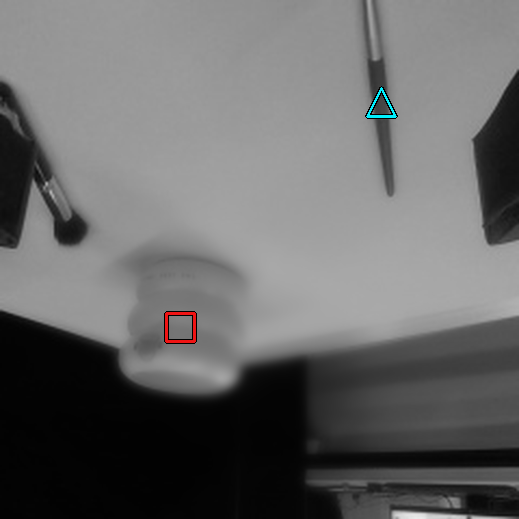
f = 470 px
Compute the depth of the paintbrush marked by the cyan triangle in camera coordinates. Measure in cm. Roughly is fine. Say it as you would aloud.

Twenty-four centimetres.

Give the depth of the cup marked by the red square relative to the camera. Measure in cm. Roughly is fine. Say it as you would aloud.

Thirty-eight centimetres.

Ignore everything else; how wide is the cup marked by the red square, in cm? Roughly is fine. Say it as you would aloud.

Ten centimetres.

